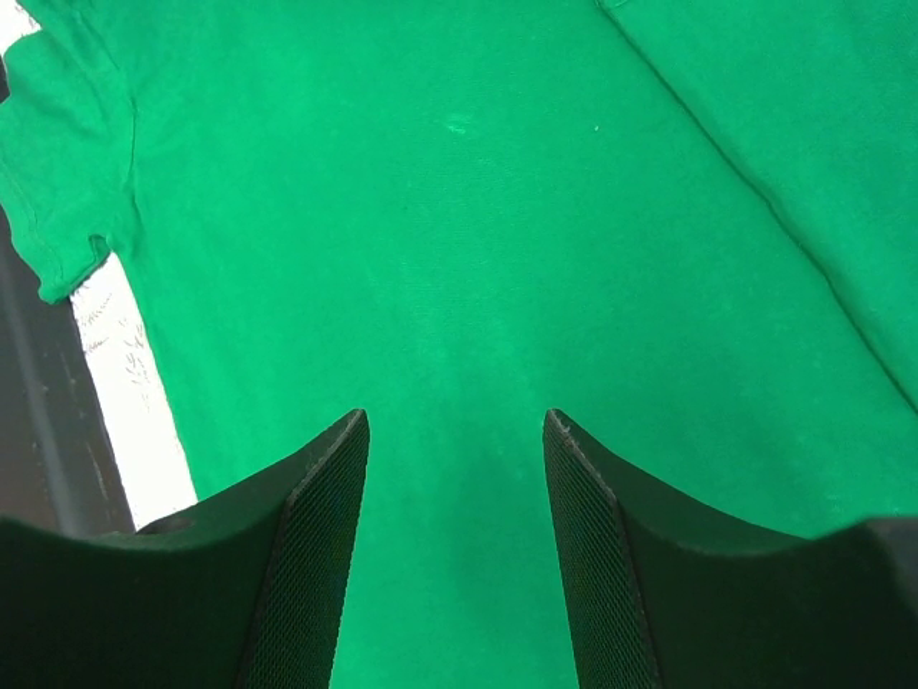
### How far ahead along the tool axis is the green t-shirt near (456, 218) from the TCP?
0.119 meters

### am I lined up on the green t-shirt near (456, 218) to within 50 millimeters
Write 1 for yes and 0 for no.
1

